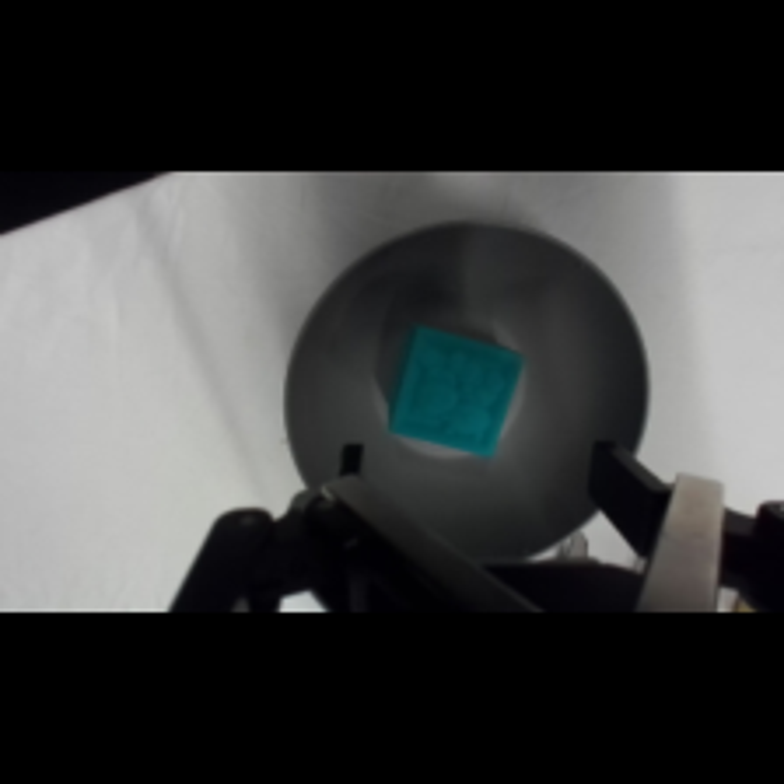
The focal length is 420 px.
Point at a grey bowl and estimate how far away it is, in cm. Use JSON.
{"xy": [582, 386], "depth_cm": 23.1}
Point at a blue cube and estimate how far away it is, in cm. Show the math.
Pixel: (456, 393)
Opposite edges: (399, 378), (507, 407)
Apparent span = √((507 − 399)² + (407 − 378)²) = 112 px
Actual span ≈ 5.9 cm
Depth = focal length × actual span / apparent span = 420 × 5.9 / 112 = 22.1 cm
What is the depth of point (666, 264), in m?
0.243
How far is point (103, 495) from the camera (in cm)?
27.2
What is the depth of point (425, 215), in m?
0.237
